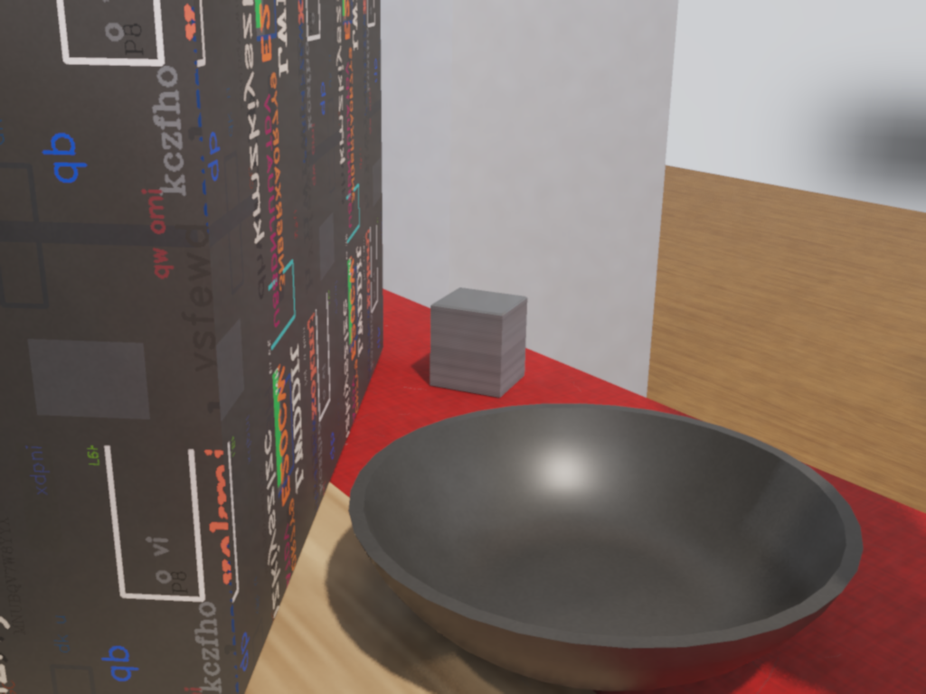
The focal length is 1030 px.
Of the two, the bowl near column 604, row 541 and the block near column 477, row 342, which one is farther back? block
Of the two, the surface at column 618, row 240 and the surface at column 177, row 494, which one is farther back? surface at column 618, row 240
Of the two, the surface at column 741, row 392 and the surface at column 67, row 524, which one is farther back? surface at column 741, row 392
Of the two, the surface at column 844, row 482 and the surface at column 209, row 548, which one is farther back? surface at column 844, row 482
